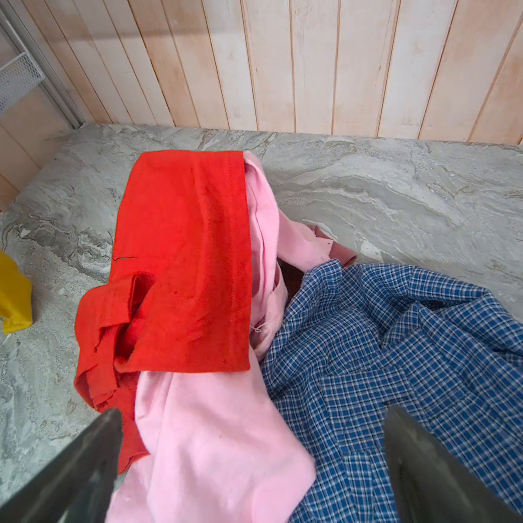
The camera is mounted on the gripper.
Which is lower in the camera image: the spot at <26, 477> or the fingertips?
the spot at <26, 477>
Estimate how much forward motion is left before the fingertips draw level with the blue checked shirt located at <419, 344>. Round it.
12 cm
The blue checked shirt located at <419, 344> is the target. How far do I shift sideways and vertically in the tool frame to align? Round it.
right: 14 cm, then down: 8 cm
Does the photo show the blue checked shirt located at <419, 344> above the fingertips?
yes
